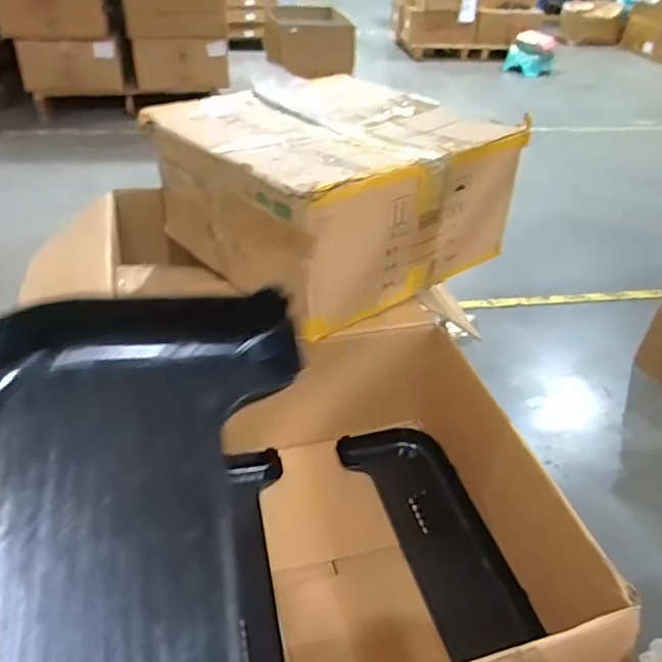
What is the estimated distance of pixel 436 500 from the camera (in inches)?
40.89

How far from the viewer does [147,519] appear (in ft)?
0.974

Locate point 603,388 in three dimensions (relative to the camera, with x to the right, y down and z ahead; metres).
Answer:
(0.786, 0.167, 1.690)

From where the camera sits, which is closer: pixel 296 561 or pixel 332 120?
pixel 296 561

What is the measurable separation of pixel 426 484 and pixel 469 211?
0.509m

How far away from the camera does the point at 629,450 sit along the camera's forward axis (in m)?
1.496

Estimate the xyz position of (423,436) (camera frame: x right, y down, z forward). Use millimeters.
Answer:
(171, 195, 1080)

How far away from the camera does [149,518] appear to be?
0.297 m

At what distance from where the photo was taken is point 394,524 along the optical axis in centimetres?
100.3

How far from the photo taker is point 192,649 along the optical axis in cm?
26.7

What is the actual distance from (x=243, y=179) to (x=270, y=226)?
0.085 meters

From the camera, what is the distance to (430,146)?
1012mm

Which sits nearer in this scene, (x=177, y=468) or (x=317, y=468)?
(x=177, y=468)

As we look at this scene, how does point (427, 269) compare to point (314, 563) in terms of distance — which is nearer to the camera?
point (314, 563)

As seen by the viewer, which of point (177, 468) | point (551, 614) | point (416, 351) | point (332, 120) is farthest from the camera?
point (332, 120)

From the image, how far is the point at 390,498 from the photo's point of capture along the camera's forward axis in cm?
104.1

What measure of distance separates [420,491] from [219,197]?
0.632 meters

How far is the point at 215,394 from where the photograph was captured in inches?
13.11

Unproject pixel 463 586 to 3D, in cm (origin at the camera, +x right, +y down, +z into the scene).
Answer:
(21.0, 40.6, 92.9)

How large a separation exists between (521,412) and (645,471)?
1.113 ft

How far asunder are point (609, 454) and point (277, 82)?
1202 mm

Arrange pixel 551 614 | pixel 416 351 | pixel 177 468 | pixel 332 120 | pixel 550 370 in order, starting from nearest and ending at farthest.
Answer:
pixel 177 468 < pixel 551 614 < pixel 416 351 < pixel 332 120 < pixel 550 370

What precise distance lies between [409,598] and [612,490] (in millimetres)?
720
